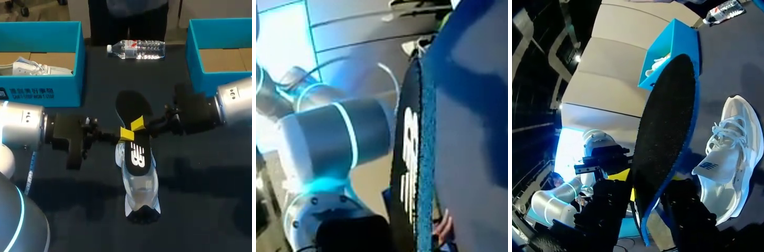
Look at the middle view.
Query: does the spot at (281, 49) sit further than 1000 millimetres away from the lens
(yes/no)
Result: yes
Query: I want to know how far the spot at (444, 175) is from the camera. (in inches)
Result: It's roughly 33.6 inches from the lens.
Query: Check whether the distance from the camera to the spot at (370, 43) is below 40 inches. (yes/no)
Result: no
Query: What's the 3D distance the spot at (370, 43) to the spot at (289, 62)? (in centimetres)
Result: Straight line: 72.3 centimetres.
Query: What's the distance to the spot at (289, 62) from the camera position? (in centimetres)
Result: Roughly 173.6 centimetres from the viewpoint.
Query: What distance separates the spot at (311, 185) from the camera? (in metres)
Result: The depth is 0.325 metres.
